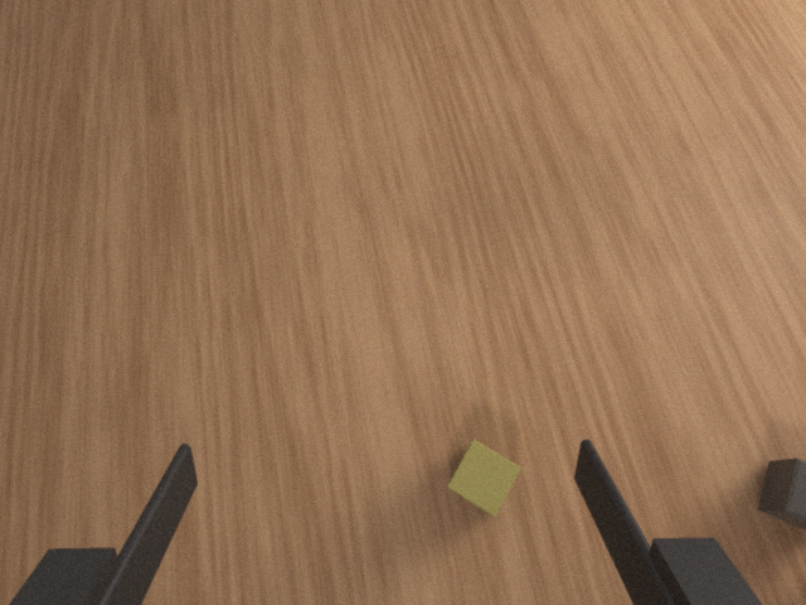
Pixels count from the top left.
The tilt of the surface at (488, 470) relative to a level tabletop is 0°.
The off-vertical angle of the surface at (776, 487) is 0°.
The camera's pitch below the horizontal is 68°.
